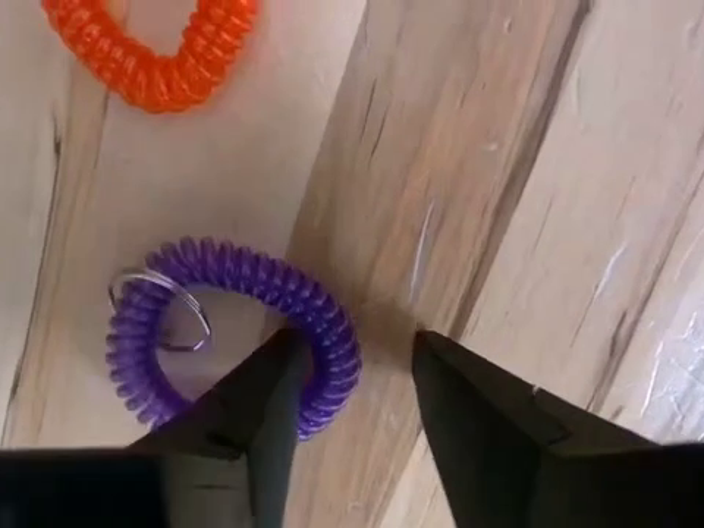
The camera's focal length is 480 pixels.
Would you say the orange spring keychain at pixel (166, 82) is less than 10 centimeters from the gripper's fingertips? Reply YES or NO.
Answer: YES.
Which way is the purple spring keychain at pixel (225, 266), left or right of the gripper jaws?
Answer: left
